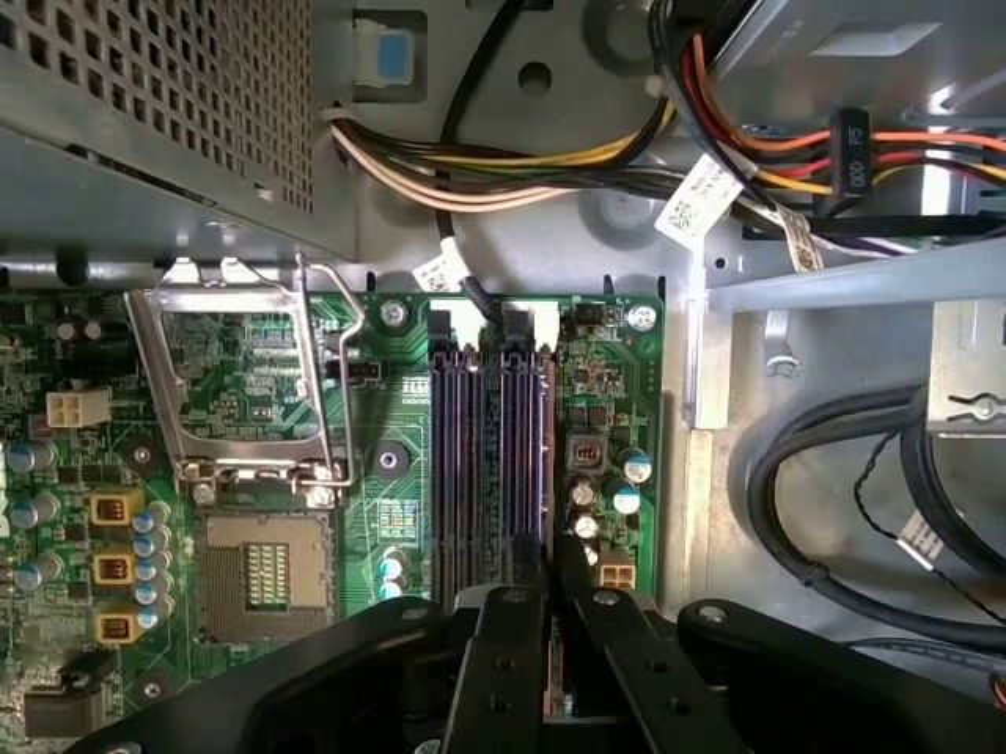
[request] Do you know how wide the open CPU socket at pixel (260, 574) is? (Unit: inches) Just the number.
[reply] 1.6
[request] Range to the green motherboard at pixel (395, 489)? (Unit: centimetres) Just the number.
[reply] 18.7
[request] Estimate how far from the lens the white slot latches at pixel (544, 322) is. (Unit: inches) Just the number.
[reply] 6.5
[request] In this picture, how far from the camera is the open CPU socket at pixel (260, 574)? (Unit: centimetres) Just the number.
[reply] 18.9
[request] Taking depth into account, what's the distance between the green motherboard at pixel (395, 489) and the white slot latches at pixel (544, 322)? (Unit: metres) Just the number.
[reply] 0.068
